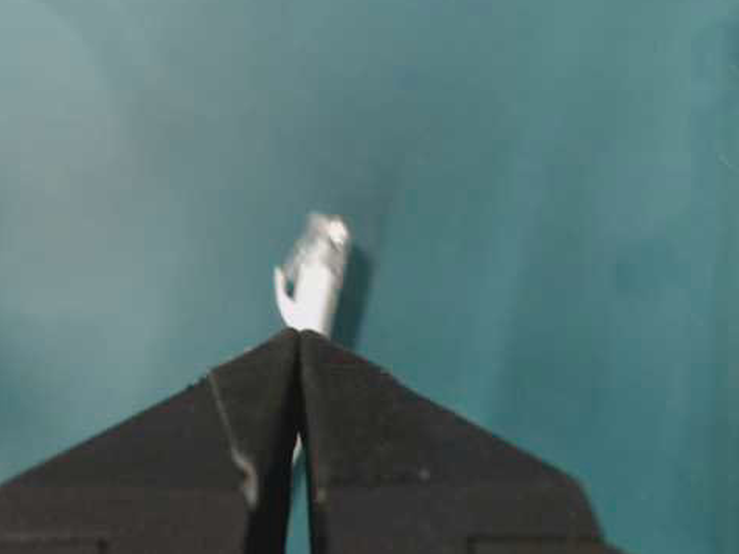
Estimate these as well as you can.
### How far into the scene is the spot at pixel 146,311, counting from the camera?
22.8 cm

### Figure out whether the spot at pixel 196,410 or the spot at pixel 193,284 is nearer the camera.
the spot at pixel 196,410

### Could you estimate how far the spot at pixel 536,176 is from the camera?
23.4 cm

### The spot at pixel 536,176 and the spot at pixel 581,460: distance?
6.5 cm

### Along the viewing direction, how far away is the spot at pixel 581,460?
21.5 cm

